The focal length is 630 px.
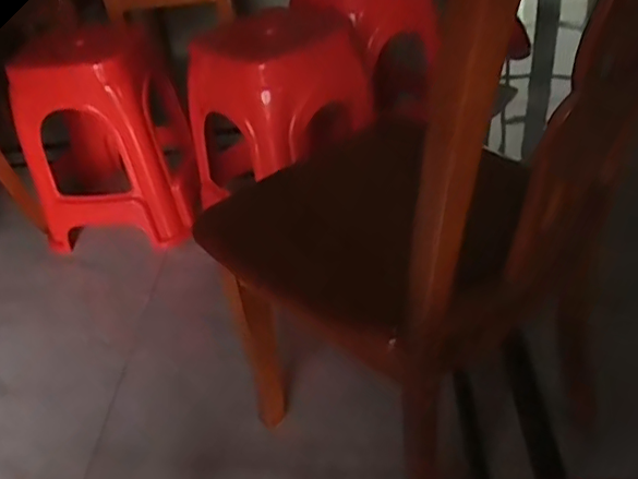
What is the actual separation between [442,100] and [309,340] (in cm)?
72.4

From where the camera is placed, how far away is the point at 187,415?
45.51 inches

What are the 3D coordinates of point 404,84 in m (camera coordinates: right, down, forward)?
(0.175, -0.318, 1.294)

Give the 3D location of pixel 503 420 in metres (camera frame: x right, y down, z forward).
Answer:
(0.314, 0.309, 1.050)

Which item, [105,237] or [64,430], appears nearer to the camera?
[64,430]

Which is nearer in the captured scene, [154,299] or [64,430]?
[64,430]

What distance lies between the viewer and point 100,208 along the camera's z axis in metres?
1.475

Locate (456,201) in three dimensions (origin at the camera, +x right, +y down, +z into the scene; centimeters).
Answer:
(10.9, -3.0, 49.6)

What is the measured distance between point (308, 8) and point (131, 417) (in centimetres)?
91.8

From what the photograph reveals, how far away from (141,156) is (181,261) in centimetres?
26.9

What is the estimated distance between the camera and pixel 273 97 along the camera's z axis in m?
1.173

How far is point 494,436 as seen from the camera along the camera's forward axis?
3.458 feet

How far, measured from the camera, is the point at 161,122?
5.463ft

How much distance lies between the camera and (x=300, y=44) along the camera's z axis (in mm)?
1453

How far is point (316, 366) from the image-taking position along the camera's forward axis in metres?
1.113

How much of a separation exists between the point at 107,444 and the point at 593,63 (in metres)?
0.955

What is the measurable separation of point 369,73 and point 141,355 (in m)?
0.772

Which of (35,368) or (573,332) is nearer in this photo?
(573,332)

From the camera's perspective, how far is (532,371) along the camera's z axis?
3.400 ft

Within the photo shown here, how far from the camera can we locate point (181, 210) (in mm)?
1512

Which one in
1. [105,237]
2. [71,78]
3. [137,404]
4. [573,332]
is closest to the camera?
[573,332]

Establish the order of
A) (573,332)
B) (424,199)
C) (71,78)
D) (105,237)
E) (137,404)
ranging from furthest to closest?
(105,237), (71,78), (137,404), (573,332), (424,199)

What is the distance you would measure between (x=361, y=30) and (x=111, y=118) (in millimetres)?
561
